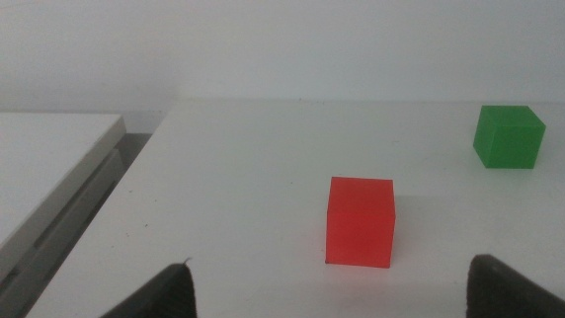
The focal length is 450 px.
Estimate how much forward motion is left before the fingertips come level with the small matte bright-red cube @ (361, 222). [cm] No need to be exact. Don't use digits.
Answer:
nineteen centimetres
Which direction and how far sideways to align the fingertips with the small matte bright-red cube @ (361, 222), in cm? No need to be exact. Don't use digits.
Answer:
right three centimetres
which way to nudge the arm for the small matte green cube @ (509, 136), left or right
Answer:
right
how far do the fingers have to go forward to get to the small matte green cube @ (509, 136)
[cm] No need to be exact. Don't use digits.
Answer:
thirty-five centimetres
